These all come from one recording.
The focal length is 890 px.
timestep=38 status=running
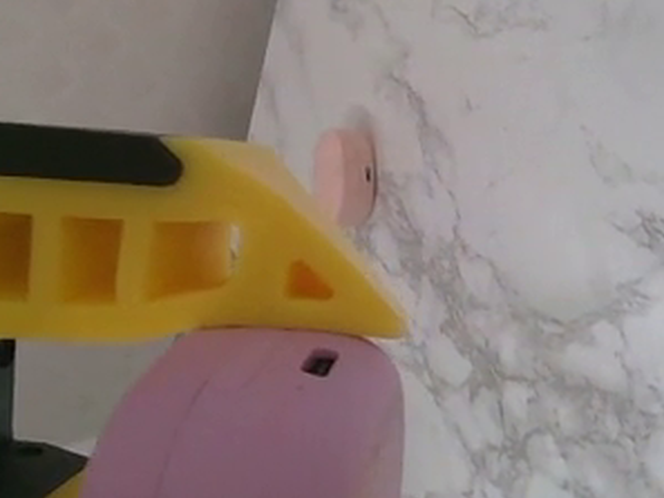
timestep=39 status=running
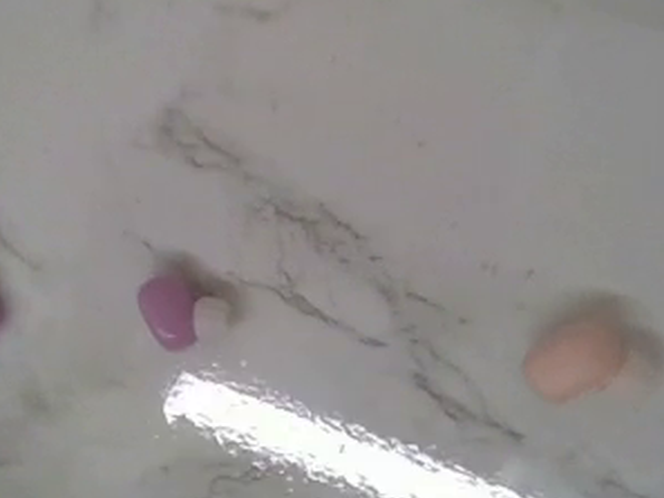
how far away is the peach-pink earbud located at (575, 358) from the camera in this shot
0.196 meters.

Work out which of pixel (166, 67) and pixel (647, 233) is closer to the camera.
Pixel (647, 233).

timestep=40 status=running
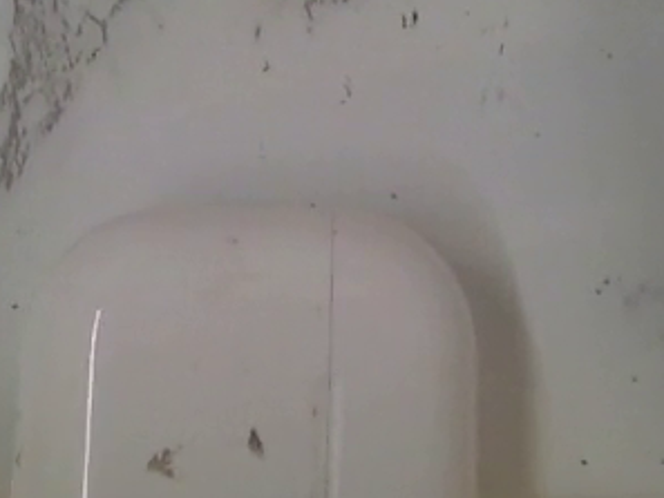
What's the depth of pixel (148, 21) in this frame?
0.104 meters.

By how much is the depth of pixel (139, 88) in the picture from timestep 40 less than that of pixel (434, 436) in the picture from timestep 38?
0.372 meters.

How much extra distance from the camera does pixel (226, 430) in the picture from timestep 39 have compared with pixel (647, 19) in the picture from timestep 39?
0.059 meters.

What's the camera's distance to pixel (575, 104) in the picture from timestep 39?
0.198 meters.

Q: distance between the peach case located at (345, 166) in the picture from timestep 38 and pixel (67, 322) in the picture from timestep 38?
0.426 meters.

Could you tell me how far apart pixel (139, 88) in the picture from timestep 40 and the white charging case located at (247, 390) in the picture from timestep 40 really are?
0.042 meters.

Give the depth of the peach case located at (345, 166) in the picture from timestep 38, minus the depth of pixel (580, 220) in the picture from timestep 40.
0.418 meters.

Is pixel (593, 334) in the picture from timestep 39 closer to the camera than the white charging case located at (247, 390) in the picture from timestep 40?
Nope.

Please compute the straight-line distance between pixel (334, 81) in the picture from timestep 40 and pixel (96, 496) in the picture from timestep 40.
0.054 meters.

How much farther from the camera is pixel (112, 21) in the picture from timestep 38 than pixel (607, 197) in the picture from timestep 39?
0.486 meters.

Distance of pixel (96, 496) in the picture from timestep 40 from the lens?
0.079 meters.

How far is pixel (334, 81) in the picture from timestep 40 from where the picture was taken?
0.105 meters.

